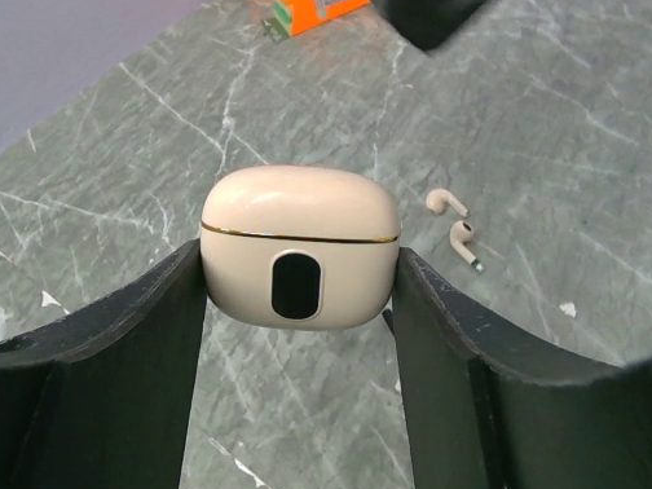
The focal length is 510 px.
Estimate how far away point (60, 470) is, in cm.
6.7
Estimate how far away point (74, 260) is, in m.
0.434
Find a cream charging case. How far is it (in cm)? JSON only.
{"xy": [298, 241], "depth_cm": 12.6}
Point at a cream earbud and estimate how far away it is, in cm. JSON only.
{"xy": [462, 233], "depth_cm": 33.3}
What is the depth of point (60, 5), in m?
0.618
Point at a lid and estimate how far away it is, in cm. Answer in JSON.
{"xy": [269, 201], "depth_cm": 12.7}
